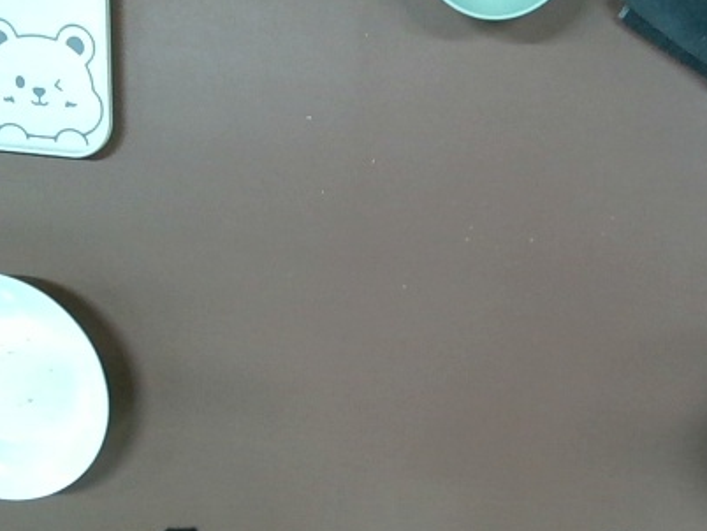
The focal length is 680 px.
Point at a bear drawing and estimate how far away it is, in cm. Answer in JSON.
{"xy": [37, 88], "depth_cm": 59.3}
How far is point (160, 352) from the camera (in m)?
0.641
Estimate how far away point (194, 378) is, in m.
0.644
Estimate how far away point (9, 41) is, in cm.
58.7
